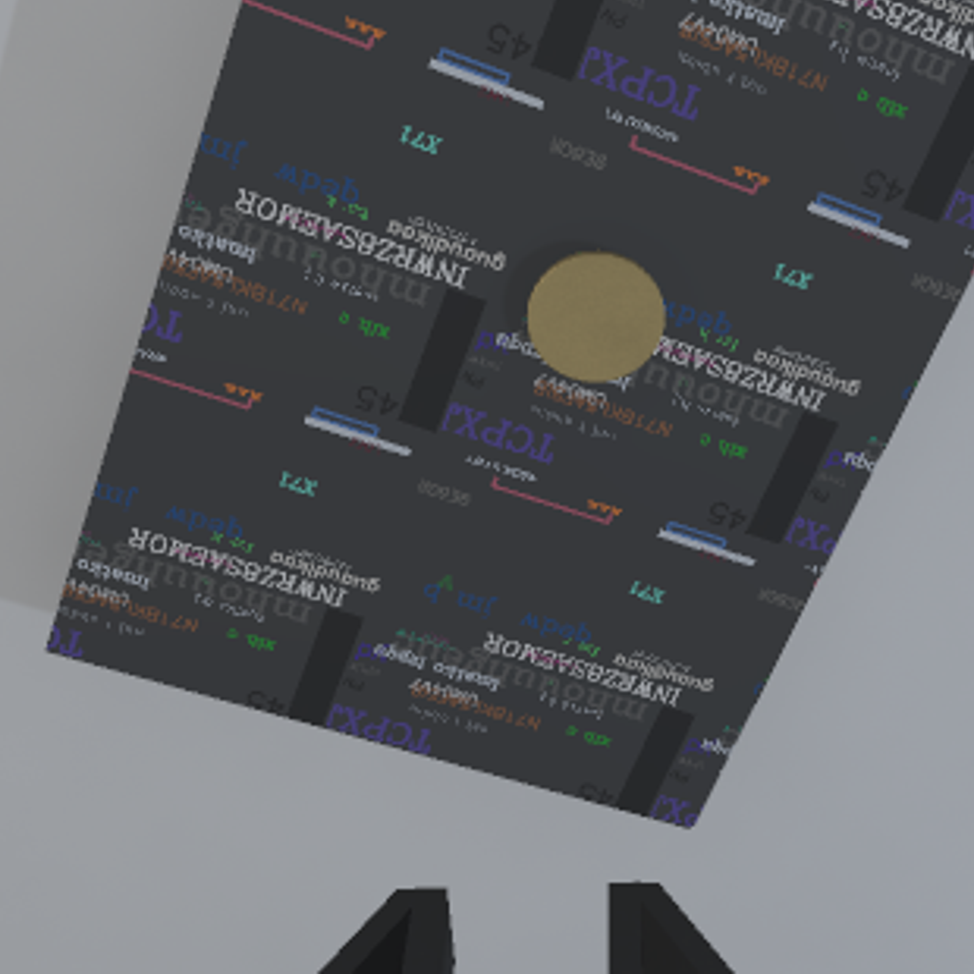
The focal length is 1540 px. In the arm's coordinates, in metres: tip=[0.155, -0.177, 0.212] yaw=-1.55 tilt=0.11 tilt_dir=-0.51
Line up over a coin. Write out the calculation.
Coin: pixel (595, 315)
Spot straight below the gripper: (529, 331)
Gap right in the image ≈ 0.011 m
Gap up in the image ≈ 0.003 m
Image right, in the arm's axes = (cos(yaw), sin(yaw)) = (cos(-1.55), sin(-1.55)) = (0.021, -1.000)
Image up, in the arm's axes = (-sin(yaw), cos(yaw)) = (1.000, 0.021)
Move = gap right × image right + gap up × image up = 0.011 × (0.021, -1.000) + 0.003 × (1.000, 0.021) = (0.003, -0.011) m
Target = tip + move = (0.155, -0.177) + (0.003, -0.011) = (0.158, -0.188) m
Distance to move = √(0.003² + (-0.011)²) = 0.011 m
Lined up before the move (within 0.02 m)? 0.011 < 0.02, so yes
